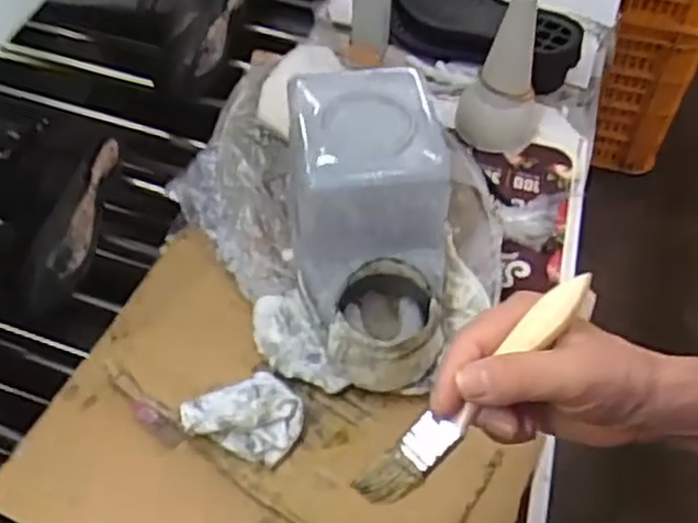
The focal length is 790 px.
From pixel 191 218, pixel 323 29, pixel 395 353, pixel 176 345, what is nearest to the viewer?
pixel 395 353

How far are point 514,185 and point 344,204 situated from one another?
0.770ft

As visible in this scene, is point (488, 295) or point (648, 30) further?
point (648, 30)

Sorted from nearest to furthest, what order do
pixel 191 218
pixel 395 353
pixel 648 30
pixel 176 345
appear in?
pixel 395 353 < pixel 176 345 < pixel 191 218 < pixel 648 30

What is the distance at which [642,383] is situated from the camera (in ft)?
1.25

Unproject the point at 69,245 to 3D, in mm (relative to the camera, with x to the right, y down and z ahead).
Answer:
(-234, -14, 651)

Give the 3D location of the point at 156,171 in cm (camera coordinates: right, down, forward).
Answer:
(-20.3, -9.5, 82.6)

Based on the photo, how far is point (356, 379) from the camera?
1.759ft

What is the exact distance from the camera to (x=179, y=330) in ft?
1.92

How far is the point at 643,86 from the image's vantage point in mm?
1526

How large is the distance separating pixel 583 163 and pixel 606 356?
366 millimetres

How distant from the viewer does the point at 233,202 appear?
24.82 inches

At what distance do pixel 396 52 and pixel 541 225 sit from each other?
0.25 meters

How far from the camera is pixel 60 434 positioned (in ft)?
1.77

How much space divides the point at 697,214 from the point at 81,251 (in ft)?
4.97

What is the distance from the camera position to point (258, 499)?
1.662 feet

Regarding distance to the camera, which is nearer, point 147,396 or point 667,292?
point 147,396

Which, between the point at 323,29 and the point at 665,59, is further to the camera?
the point at 665,59

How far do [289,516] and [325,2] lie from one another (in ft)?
1.71

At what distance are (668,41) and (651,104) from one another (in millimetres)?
155

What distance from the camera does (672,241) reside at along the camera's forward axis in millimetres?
1801

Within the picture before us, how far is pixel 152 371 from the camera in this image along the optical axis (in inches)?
21.80

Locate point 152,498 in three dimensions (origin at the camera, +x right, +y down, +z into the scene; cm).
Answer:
(-12.9, 15.6, 51.3)
